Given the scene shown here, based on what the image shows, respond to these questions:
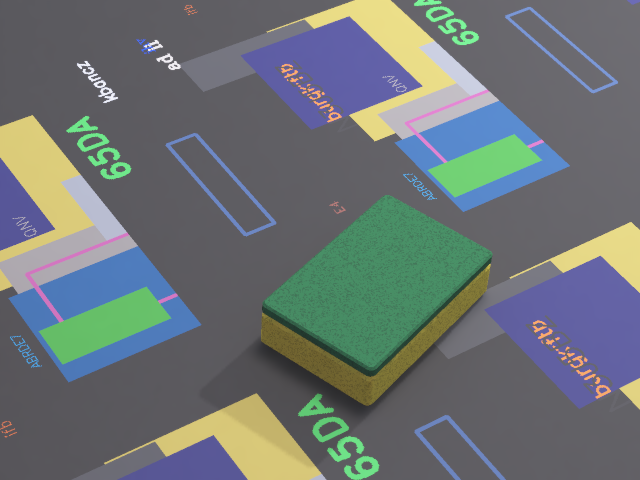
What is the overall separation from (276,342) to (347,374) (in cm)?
3.9

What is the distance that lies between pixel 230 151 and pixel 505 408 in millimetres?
202

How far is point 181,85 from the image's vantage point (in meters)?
0.907

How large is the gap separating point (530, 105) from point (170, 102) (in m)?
0.185

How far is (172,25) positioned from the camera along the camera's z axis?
0.942 meters

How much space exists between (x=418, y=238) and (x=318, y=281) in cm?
5.4

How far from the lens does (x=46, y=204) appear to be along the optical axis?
2.751 feet

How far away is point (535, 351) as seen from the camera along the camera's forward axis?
78.8 cm

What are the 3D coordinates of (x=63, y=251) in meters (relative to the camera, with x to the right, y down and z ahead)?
(-0.118, 0.005, 0.817)

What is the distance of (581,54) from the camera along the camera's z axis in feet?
3.095

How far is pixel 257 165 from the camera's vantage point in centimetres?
86.6

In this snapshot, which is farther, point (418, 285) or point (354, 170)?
point (354, 170)

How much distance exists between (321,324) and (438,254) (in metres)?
0.069

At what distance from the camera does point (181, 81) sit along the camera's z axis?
0.909m

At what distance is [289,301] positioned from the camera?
2.514ft

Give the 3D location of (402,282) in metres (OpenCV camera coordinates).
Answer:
(0.036, 0.019, 0.778)

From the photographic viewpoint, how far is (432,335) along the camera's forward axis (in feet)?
2.557

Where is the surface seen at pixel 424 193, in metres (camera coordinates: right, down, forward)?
(0.051, -0.023, 0.858)

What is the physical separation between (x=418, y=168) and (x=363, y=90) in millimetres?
64

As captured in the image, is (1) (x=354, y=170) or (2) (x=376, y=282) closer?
(2) (x=376, y=282)
